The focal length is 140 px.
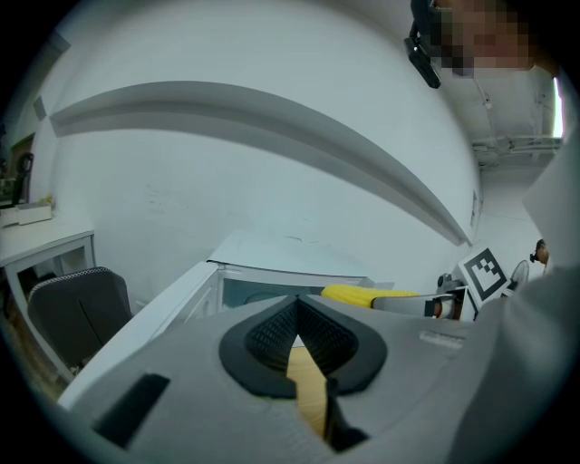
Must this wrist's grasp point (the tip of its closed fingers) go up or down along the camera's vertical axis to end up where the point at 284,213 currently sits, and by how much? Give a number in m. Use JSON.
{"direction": "up", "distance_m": 0.133}

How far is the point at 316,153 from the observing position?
0.601 metres

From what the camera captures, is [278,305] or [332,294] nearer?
[278,305]

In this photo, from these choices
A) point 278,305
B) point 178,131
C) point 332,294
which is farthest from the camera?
point 178,131

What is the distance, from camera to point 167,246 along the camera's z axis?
49.3 cm

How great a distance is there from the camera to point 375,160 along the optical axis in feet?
2.027

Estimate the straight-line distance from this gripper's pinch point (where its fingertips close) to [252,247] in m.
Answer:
0.250

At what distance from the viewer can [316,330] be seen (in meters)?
0.082

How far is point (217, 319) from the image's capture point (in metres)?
0.068

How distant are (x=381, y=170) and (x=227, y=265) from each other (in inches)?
35.84

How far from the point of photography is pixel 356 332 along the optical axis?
56 millimetres

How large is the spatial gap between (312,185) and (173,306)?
632mm

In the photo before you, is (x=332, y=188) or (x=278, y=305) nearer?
(x=278, y=305)

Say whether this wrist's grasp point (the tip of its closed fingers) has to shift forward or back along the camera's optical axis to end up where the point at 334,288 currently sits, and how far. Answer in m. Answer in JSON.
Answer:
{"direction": "forward", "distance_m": 0.094}

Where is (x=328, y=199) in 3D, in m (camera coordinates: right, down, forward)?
(0.181, -0.154, 0.650)

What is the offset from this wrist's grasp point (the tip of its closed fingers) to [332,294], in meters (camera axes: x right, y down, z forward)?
(0.055, 0.046, 0.087)

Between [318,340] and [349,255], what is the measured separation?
0.721 meters

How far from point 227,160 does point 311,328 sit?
63.4cm

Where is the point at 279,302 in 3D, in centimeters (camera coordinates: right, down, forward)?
(-0.9, 5.3, 9.5)

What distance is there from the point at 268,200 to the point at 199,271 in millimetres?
450

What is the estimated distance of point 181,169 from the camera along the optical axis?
468 mm

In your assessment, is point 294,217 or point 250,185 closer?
point 250,185

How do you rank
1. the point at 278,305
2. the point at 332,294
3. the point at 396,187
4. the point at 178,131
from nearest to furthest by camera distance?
the point at 278,305
the point at 332,294
the point at 178,131
the point at 396,187

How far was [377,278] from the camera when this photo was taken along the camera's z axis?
31.3 cm

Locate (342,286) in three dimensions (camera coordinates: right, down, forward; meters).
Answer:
(0.081, 0.090, 0.204)

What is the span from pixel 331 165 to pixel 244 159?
0.411 m

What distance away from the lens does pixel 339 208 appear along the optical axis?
26.46 inches
